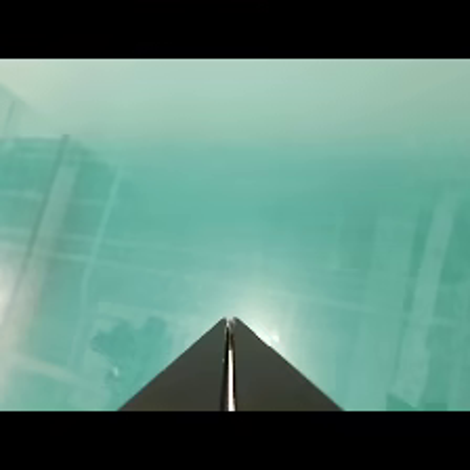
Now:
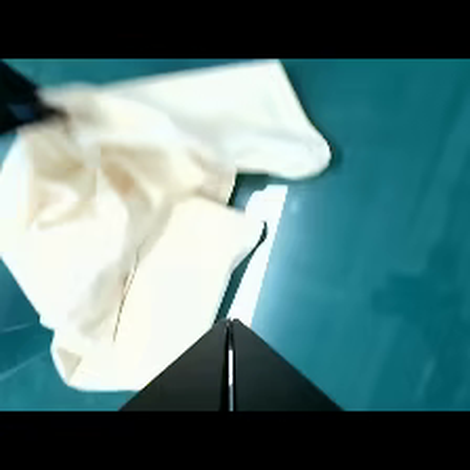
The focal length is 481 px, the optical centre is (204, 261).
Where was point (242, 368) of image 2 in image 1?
on the gripper
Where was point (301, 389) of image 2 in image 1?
on the gripper
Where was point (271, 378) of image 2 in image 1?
on the gripper
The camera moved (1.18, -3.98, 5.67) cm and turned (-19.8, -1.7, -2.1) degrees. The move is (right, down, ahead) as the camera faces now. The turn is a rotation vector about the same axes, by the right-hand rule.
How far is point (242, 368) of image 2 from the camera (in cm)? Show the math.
In image 1: it moves with the camera, so can't triangulate
Estimated depth ≈ 12.8 cm
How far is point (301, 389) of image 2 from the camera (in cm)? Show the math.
In image 1: it moves with the camera, so can't triangulate
Estimated depth ≈ 11.7 cm
